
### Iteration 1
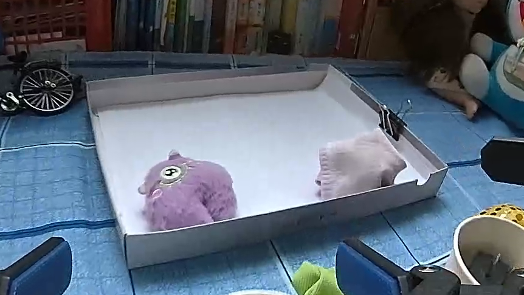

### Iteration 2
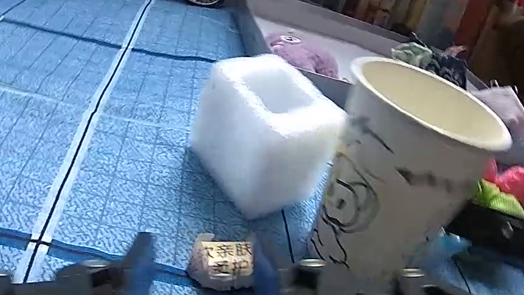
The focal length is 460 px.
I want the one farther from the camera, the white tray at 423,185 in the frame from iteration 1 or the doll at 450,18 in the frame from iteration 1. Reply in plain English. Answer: The doll lies farther out.
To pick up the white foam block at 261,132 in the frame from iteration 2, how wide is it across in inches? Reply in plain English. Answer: 2.9 inches
